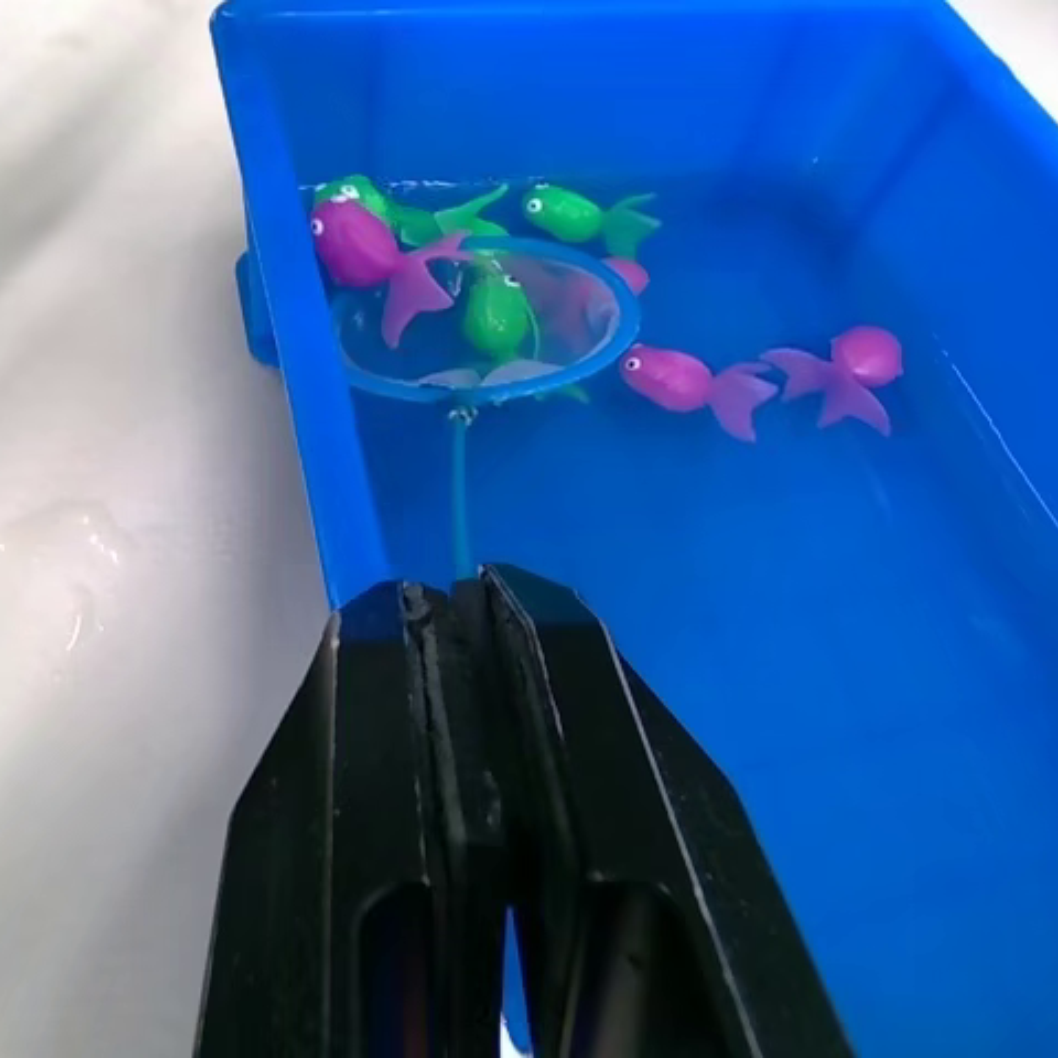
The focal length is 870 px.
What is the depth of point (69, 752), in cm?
17.8
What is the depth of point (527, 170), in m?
0.248
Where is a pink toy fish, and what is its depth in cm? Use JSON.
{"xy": [867, 353], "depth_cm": 22.5}
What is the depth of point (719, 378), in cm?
22.4
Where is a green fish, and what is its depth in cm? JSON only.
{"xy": [558, 210], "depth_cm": 23.9}
